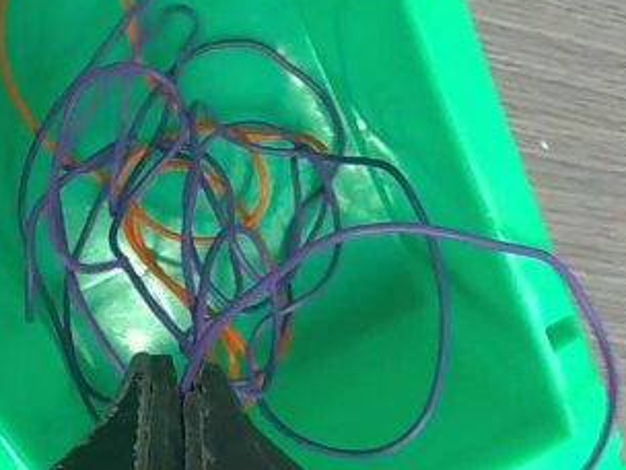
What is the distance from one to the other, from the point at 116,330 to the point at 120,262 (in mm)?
23

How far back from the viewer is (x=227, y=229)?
218 mm

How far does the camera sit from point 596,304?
27.9cm

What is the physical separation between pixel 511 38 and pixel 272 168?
0.077 meters

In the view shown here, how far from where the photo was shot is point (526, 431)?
0.185m

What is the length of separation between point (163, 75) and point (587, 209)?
0.140 m

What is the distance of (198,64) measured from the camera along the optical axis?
0.692 feet

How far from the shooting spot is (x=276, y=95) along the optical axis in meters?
0.219

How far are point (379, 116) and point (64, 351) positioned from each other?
101mm

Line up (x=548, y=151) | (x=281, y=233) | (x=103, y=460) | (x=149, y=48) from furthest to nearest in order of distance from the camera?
(x=548, y=151)
(x=281, y=233)
(x=149, y=48)
(x=103, y=460)

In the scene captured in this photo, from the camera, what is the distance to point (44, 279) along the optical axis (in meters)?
0.214

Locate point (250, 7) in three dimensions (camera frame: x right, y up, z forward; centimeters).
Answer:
(-1.7, 5.8, 21.0)

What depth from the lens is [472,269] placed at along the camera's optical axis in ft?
0.609

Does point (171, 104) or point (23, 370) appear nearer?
point (23, 370)

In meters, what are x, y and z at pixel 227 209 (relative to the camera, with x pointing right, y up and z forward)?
(-0.024, 0.007, 0.221)

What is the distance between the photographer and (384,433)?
0.665 ft

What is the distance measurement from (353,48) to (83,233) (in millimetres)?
87

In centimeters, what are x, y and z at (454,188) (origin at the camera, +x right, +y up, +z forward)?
(2.8, 0.9, 16.9)

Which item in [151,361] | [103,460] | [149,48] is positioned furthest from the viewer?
[149,48]

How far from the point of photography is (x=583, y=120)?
0.254 meters

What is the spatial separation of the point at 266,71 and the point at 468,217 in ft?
0.246

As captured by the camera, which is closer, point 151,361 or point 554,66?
point 151,361

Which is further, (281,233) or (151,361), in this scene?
(281,233)
